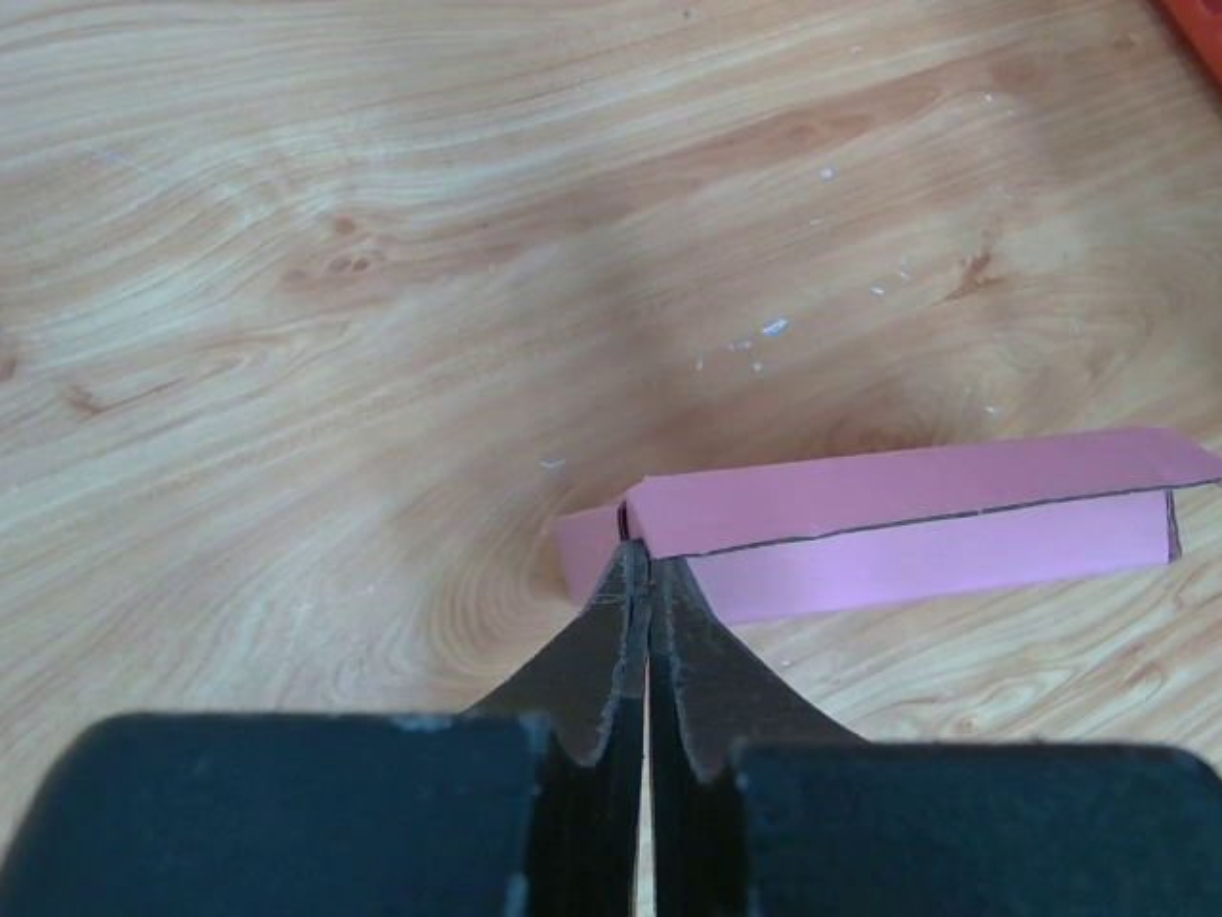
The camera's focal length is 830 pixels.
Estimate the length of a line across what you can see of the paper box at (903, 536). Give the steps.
Real span ~ 3.0 cm
Edges: (894, 451), (910, 599)
Apparent span = sqrt((910 - 894)**2 + (599 - 451)**2) = 149 px
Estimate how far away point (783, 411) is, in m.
0.249
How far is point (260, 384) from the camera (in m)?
0.214
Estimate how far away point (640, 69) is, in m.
0.247
